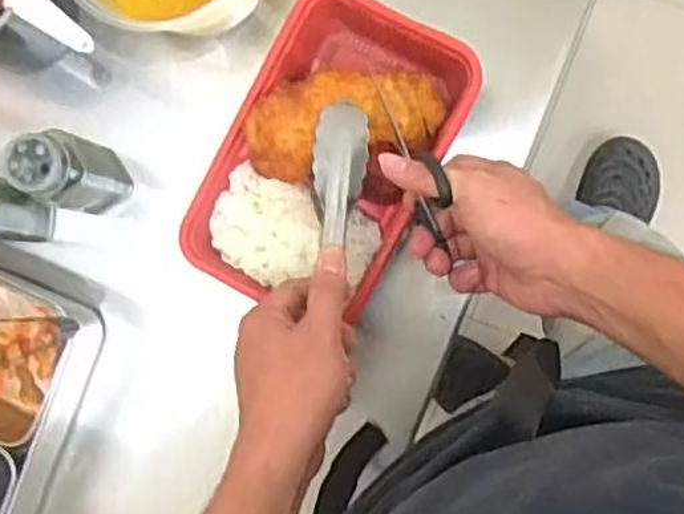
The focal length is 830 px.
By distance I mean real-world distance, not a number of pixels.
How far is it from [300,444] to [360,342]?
0.648 feet

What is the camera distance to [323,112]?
0.552 metres

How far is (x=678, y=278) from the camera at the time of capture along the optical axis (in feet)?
1.332

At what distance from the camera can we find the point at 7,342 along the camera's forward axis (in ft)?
2.082

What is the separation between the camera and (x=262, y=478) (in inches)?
16.54

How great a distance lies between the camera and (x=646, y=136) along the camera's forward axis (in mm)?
1286

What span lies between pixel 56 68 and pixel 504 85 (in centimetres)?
35.2

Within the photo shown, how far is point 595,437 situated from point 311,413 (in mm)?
158

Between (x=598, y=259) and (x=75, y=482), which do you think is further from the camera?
(x=75, y=482)

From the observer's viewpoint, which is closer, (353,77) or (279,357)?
(279,357)

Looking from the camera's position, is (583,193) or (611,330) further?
(583,193)

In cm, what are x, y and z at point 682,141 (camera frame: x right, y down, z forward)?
(52.9, -18.0, 127.9)

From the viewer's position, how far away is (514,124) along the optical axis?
0.584 meters

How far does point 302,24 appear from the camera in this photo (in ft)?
1.866

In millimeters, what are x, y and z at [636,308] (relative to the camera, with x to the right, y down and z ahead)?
(151, 26, 418)

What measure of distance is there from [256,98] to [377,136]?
8.9cm

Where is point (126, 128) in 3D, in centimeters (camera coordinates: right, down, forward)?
(-17.9, -10.7, 71.2)

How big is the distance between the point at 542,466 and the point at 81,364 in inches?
16.42

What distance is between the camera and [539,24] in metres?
0.595

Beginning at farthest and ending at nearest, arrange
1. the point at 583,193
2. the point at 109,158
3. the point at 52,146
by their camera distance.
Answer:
the point at 583,193
the point at 109,158
the point at 52,146

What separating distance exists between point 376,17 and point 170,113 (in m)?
0.220

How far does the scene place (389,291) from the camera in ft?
2.036

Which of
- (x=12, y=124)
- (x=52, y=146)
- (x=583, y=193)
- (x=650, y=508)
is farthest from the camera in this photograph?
(x=583, y=193)
